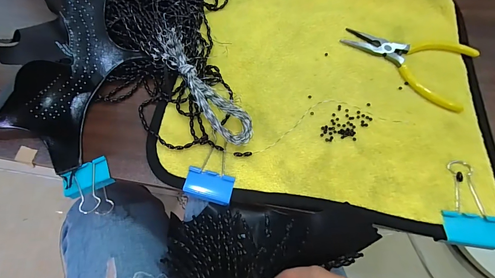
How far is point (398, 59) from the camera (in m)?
0.276
